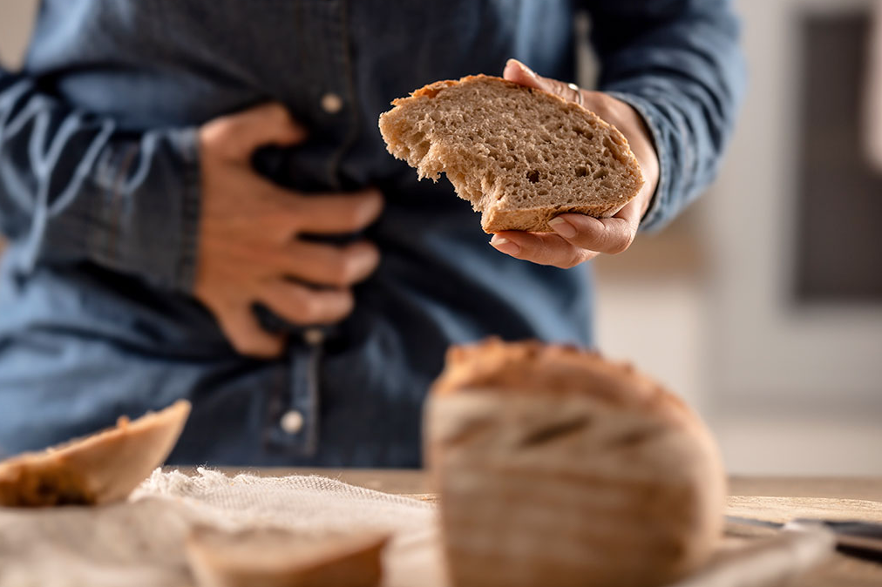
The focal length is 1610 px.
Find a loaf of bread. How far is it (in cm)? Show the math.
Pixel: (565, 477)
Endpoints: (425, 419), (718, 540)
Apparent span = √((718 - 425)² + (540 - 419)²) = 317 px
Physical span ≈ 14.0 cm
Distance from the camera = focal length · physical span / apparent span = 1610 · 14.0 / 317 = 71.1 cm
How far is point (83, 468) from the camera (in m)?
0.816
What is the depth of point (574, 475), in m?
0.706
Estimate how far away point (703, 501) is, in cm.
72.4
